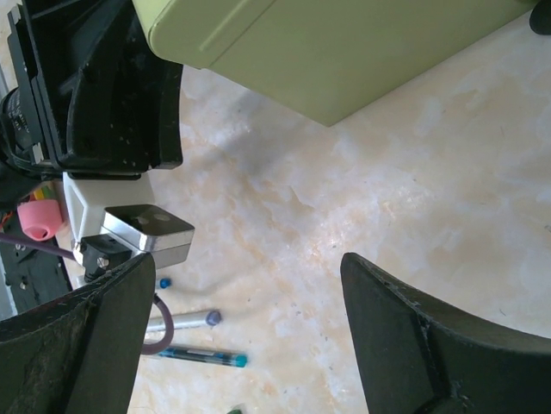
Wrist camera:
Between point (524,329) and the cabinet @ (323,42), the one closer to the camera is the cabinet @ (323,42).
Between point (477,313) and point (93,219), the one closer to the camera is point (93,219).
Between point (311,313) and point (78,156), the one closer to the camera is point (78,156).
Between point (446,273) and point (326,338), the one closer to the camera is point (446,273).
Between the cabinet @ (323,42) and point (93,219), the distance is 149 mm.
